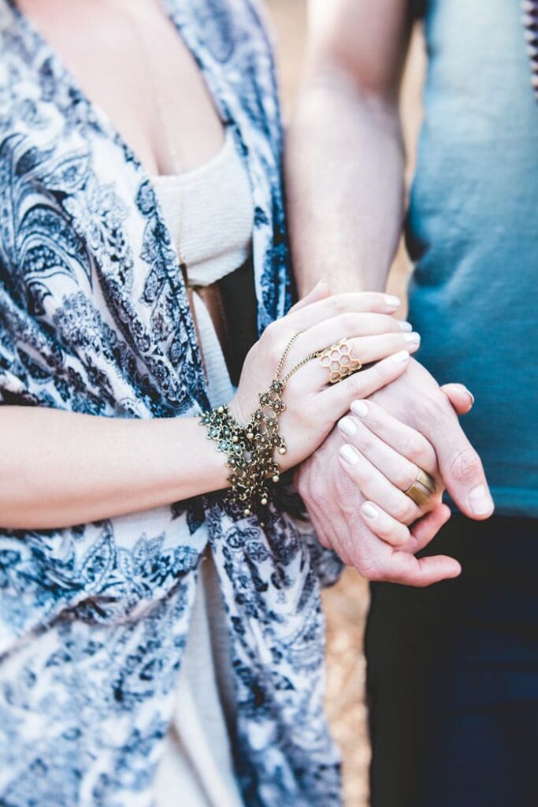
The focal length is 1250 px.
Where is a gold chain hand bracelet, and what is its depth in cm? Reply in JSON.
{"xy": [254, 439], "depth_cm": 98.1}
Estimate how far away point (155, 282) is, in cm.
99.7
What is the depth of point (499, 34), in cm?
107.0
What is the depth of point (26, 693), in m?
1.029
